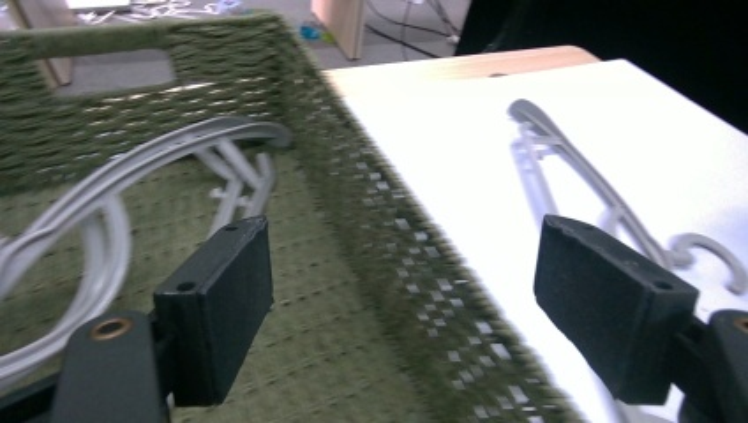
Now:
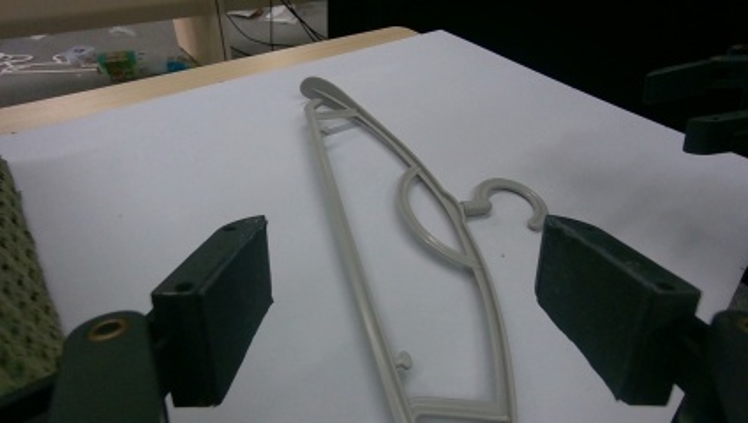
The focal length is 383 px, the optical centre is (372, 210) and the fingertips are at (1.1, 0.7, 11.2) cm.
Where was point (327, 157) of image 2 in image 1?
[547, 185]
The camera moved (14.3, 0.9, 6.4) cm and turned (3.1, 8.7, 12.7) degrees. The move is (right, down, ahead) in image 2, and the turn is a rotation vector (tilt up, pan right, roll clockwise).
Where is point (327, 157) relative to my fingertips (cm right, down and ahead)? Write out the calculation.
Match in image 1: (547, 185)
Lens distortion: small
Corrected for the turn = (547, 185) rotated by (-3.1, -8.7, -12.7) degrees = (474, 177)
Shift in x = 474 − 327 = 147 px
Pixels from centre = 474 − 372 = 102 px
Depth = (focal length × move right − pixels from centre × move ahead) / shift = (383 × 14.3 − 102 × 6.4) / 147 = (5476.9 − 652.8) / 147 = 4824.1 / 147 = 32.8 cm
Right of the camera = (x − centre x) × depth / focal length = (327 − 372) × 32.8 / 383 = -3.9 cm
Down from the camera = (y − centre y) × depth / focal length = (157 − 210) × 32.8 / 383 = -4.5 cm
From the fingertips = (right, down, depth) − fingertips = (-3.9, -4.5, 32.8) − (1.1, 0.7, 11.2) = (-5.0, -5.2, 21.6) cm
Between the fingers? no
